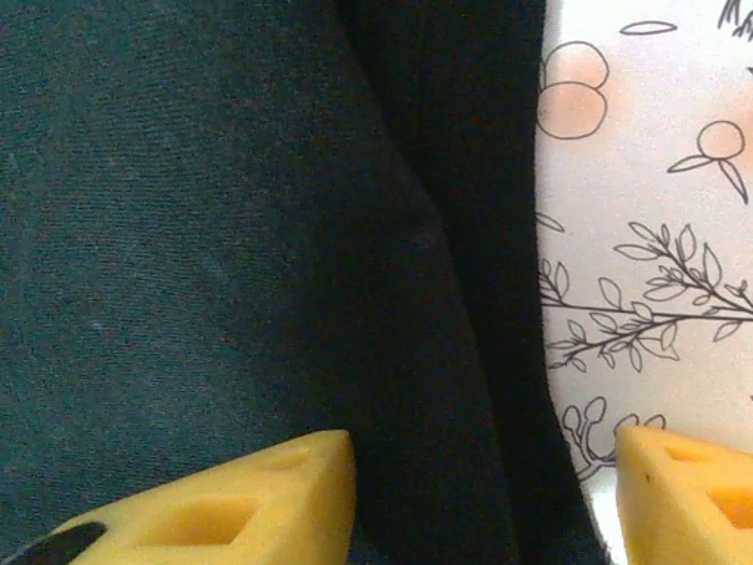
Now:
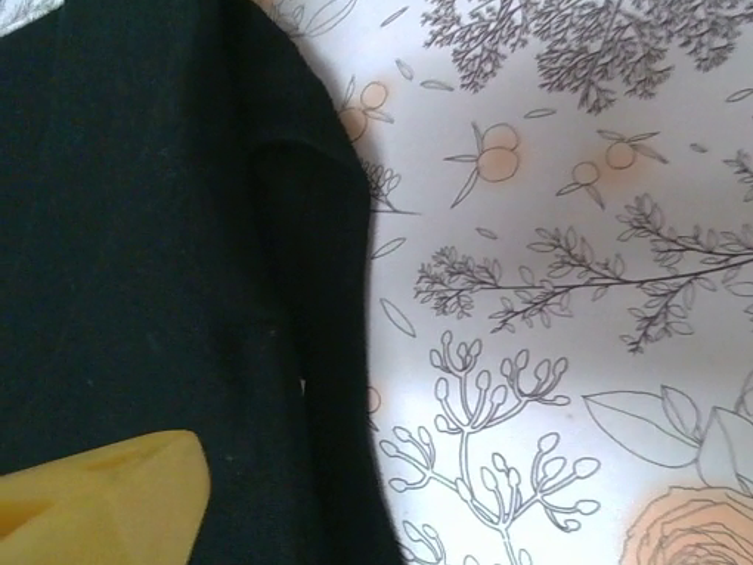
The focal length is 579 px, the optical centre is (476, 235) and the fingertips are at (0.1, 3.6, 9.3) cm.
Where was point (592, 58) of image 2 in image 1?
out of view
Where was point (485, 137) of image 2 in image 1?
[550, 63]
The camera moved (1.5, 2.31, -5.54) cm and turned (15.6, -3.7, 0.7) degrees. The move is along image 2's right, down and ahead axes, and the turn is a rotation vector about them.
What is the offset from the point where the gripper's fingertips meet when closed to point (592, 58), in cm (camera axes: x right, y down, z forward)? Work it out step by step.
Match in image 1: out of view, so can't triangulate
Depth ~ 14.0 cm
Right of the camera = (x - centre x) * depth / focal length = (592 - 476) * 14.0 / 579 = 2.8 cm
Down from the camera = (y - centre y) * depth / focal length = (58 - 235) * 14.0 / 579 = -4.3 cm
From the fingertips = (right, down, depth) - fingertips = (2.8, -4.3, 14.0) - (0.1, 3.6, 9.3) = (2.7, -7.9, 4.7) cm
Between the fingers? no
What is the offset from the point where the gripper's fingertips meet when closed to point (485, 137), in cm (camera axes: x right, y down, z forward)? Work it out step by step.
Match in image 1: (550, 63)
Lens distortion: small
Corrected for the turn = (550, 63) rotated by (-15.6, 3.7, -0.7) degrees = (584, 224)
Shift in x = 584 - 485 = 99 px
Pixels from centre = 584 - 476 = 108 px
Depth = (focal length * move right - pixels from centre * move ahead) / shift = (579 * 1.5 - 108 * (-5.54)) / 99 = (868.5 - (-598.32)) / 99 = 1466.82 / 99 = 14.8 cm
Right of the camera = (x - centre x) * depth / focal length = (485 - 476) * 14.8 / 579 = 0.2 cm
Down from the camera = (y - centre y) * depth / focal length = (137 - 235) * 14.8 / 579 = -2.5 cm
From the fingertips = (right, down, depth) - fingertips = (0.2, -2.5, 14.8) - (0.1, 3.6, 9.3) = (0.1, -6.1, 5.5) cm
Between the fingers? no
